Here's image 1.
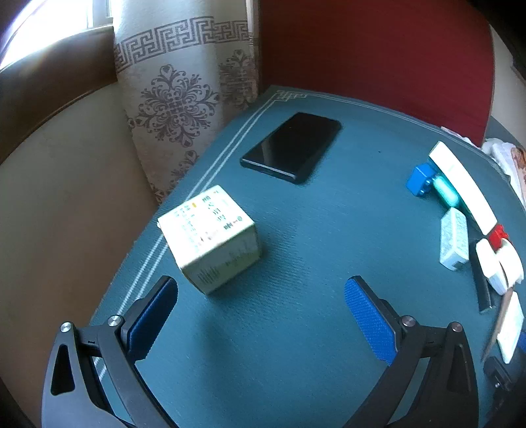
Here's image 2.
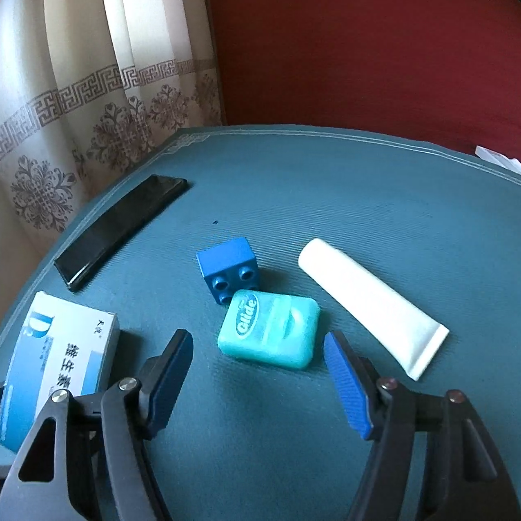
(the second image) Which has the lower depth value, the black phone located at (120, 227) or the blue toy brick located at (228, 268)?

blue toy brick

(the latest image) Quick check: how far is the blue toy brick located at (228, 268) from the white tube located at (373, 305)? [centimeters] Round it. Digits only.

8

